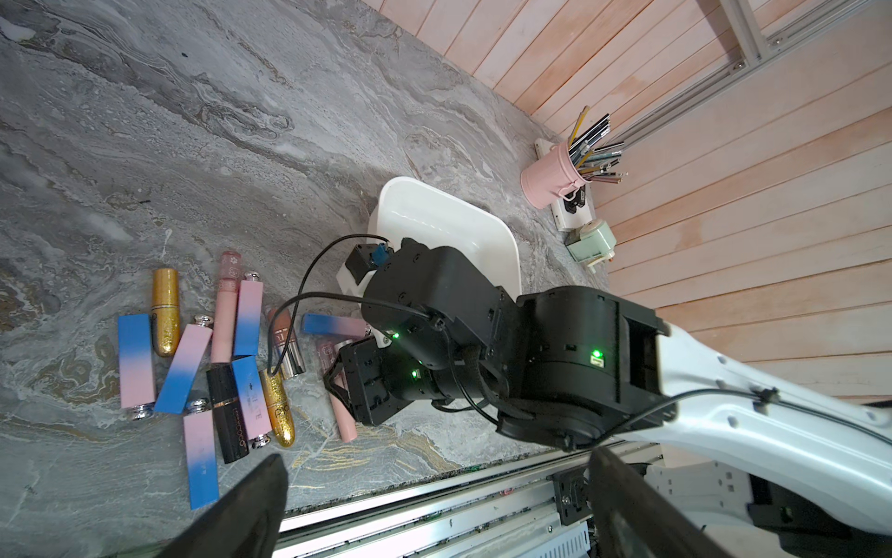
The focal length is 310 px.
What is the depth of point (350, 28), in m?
0.500
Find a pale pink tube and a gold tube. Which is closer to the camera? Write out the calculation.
Pale pink tube: pixel (230, 262), depth ≈ 30.8 cm
Gold tube: pixel (165, 289), depth ≈ 27.6 cm
Depths: 27.6 < 30.8
Closer: gold tube
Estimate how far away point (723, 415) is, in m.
0.169
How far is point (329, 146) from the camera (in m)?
0.423
